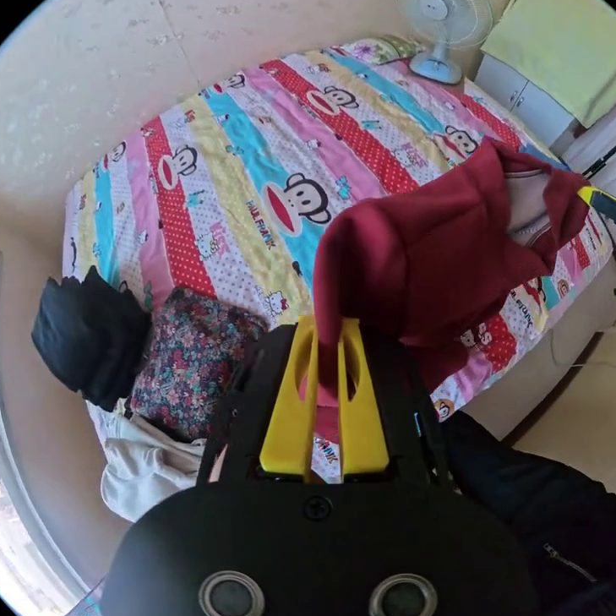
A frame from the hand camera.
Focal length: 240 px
[INFO] farther from lens, the spot at pixel (225, 276) or the spot at pixel (188, 171): spot at pixel (188, 171)
[INFO] depth at the spot at pixel (310, 220) (millimetres): 592
[INFO] the spot at pixel (231, 203) z-depth (millimetres): 628
[INFO] larger camera distance the spot at pixel (123, 239) or the spot at pixel (281, 409): spot at pixel (123, 239)
[INFO] true distance the spot at pixel (225, 276) to the spot at pixel (123, 239) (millimetres): 476
[INFO] point-to-point distance the spot at pixel (281, 409)–the spot at pixel (231, 203) (millimetres): 678
